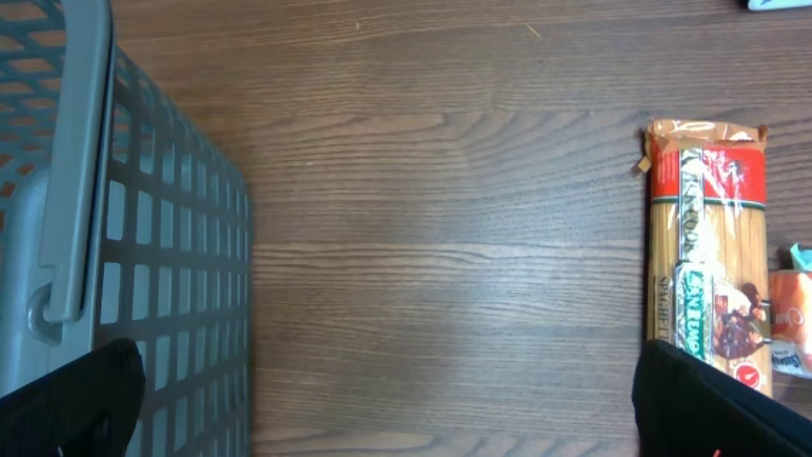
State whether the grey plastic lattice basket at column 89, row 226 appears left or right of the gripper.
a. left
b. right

a.

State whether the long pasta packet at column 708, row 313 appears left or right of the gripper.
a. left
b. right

b.

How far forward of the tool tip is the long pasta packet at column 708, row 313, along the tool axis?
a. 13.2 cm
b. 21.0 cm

b.

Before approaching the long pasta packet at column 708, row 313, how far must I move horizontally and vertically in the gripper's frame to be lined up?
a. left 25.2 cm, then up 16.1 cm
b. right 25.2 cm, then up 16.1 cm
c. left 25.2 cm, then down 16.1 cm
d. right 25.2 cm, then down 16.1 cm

d.

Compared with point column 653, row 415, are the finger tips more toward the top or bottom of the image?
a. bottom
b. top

b.

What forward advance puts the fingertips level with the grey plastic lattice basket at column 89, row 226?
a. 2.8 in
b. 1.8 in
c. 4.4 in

a.

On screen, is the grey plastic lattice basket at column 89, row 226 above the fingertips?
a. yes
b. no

a.

